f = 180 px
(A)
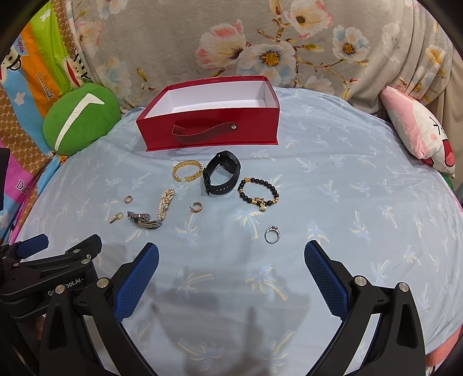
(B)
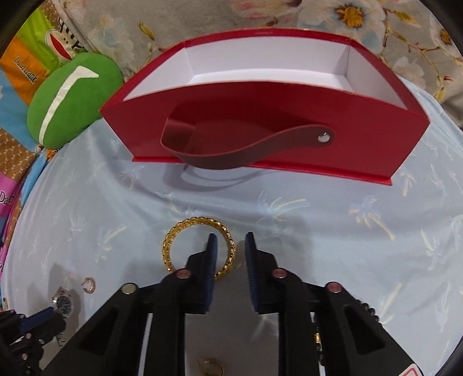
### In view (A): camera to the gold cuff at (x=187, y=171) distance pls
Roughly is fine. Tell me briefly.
Roughly 13in.

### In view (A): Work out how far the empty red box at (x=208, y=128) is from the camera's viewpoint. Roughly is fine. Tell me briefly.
About 14in.

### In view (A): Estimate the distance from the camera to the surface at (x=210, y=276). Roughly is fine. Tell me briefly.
Roughly 8in.

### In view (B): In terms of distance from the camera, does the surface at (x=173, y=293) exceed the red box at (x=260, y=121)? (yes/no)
No.

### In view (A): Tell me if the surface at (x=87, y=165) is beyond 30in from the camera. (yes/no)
No.

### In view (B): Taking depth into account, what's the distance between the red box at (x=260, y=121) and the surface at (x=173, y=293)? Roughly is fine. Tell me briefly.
~5in

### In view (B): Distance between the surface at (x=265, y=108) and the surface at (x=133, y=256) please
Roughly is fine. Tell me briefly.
Close to 7in.

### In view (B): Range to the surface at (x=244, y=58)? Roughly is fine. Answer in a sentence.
It's roughly 11in from the lens.

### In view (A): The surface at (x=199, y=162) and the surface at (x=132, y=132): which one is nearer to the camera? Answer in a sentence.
The surface at (x=199, y=162) is in front.

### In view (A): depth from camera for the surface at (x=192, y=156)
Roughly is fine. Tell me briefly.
Close to 15in.

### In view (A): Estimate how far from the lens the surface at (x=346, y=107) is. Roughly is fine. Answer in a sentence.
I'd estimate 19in.

